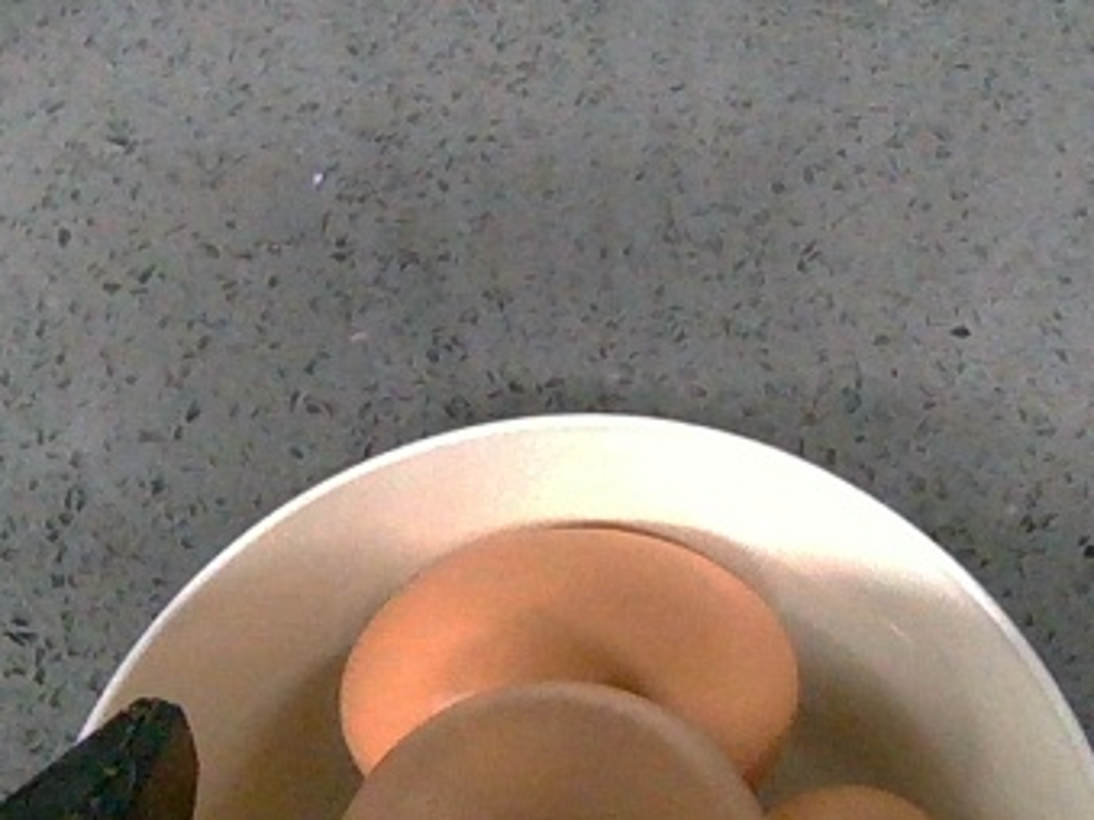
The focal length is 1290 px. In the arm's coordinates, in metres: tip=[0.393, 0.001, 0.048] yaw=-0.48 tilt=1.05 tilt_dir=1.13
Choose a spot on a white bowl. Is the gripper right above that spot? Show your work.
White bowl: at (937, 705)
Where the gripper would land: (682, 769)
Gap right in the image ≈ 0.031 m
Gap up in the image ≈ 0.020 m
Image right, in the arm's axes = (cos(yaw), sin(yaw)) = (cos(-0.48), sin(-0.48)) = (0.887, -0.462)
Image up, in the arm's axes = (-sin(yaw), cos(yaw)) = (0.462, 0.887)
Move = gap right × image right + gap up × image up = 0.031 × (0.887, -0.462) + 0.020 × (0.462, 0.887) = (0.037, 0.003) m
Target = tip + move = (0.393, 0.001) + (0.037, 0.003) = (0.430, 0.004) m
Length of the move = √(0.037² + 0.003²) = 0.037 m
Lined up (within 0.02 m)? 0.037 ≥ 0.02, so no
